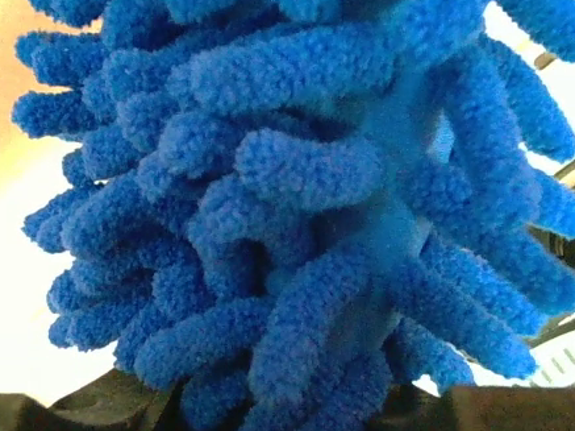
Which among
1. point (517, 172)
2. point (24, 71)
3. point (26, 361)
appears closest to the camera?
point (517, 172)

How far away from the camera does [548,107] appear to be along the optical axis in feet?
0.31

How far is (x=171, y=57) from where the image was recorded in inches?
3.30

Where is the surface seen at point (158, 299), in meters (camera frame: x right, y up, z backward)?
(-0.022, -0.014, -0.086)

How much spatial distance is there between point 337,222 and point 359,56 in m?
0.02

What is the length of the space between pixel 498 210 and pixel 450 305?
18mm

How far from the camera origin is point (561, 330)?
0.37 m

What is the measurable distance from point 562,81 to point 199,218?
13.61 inches

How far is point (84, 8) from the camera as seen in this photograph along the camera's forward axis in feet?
0.31

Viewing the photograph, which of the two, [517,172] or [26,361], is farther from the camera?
[26,361]

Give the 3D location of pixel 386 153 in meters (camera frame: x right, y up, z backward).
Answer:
(0.015, 0.009, -0.078)

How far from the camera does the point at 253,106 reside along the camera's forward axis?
0.07m

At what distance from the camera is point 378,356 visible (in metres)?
0.08

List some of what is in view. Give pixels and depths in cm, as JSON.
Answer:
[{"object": "duster", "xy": [337, 166], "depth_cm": 7.1}]

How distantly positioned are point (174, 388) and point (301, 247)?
31 millimetres

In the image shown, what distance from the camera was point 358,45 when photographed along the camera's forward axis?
0.07 metres

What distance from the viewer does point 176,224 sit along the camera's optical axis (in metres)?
0.08

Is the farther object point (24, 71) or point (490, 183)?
point (24, 71)
